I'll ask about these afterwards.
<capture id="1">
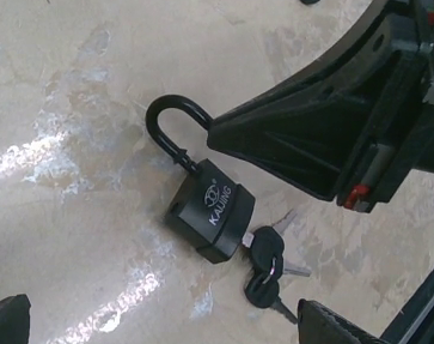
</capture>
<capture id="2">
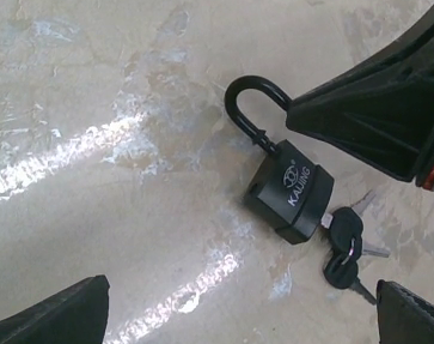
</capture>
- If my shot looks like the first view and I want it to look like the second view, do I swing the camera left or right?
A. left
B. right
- A
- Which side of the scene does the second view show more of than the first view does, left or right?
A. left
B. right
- A
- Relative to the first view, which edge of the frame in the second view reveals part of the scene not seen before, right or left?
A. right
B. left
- B
